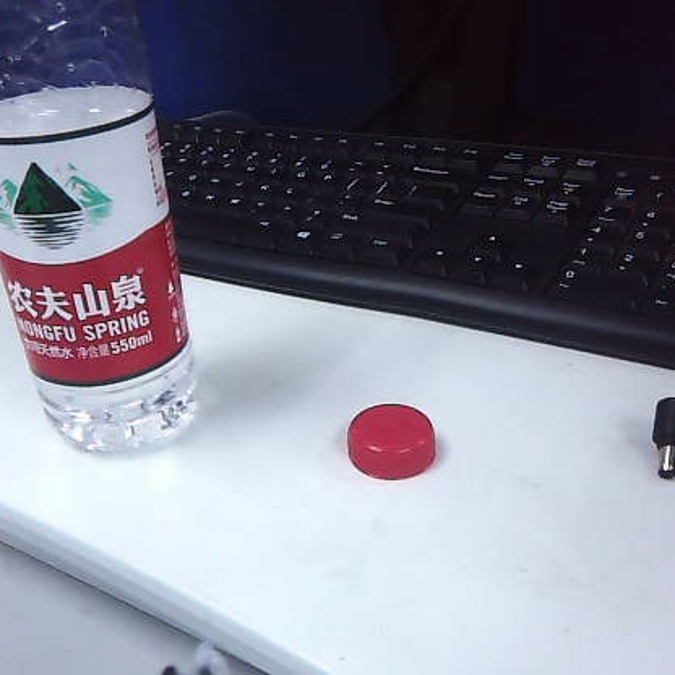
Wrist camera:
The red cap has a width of 1.2 in.
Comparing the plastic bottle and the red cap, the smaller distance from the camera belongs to the plastic bottle.
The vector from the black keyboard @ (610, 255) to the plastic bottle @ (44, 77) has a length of 9.9 in.
